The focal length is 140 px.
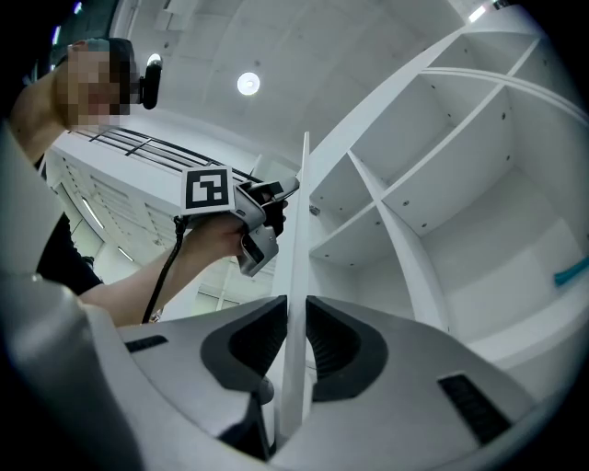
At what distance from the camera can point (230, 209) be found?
6.02 inches

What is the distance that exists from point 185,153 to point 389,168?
11.007 ft

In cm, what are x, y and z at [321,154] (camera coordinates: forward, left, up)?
(164.8, -33.8, 100.6)

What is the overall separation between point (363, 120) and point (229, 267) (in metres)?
3.416

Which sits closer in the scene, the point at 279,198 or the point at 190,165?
the point at 279,198

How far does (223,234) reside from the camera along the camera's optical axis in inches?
7.19

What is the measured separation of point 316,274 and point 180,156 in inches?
126.04

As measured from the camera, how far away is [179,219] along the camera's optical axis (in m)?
0.140

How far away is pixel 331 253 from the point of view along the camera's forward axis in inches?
17.31

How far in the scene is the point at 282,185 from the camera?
216mm

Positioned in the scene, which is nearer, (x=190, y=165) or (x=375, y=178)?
(x=375, y=178)

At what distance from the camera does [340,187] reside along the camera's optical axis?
594mm

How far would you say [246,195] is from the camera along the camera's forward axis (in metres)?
0.168

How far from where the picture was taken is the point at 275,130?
11.777 ft

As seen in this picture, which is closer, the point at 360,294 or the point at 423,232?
the point at 423,232

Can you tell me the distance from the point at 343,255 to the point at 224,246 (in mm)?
374

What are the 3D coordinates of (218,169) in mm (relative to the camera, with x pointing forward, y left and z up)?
(154, 97, 78)

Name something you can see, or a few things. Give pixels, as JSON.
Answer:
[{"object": "cabinet door", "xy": [296, 248]}]
